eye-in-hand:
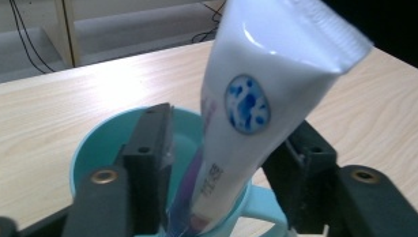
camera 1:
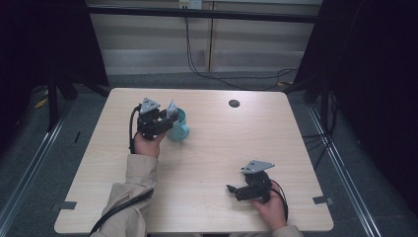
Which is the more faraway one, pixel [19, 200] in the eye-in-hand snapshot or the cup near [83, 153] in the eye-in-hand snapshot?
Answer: pixel [19, 200] in the eye-in-hand snapshot
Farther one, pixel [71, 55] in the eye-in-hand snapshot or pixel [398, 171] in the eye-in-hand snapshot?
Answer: pixel [71, 55] in the eye-in-hand snapshot
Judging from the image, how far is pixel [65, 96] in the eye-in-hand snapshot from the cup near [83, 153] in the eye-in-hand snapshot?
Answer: 0.203 metres
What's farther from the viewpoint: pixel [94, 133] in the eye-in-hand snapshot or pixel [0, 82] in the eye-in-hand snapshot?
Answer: pixel [0, 82] in the eye-in-hand snapshot
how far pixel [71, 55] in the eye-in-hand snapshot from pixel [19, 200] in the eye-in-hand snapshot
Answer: 1.361 metres
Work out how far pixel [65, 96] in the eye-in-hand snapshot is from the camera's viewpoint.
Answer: 0.320 metres
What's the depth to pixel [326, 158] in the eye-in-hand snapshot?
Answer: 0.074 metres
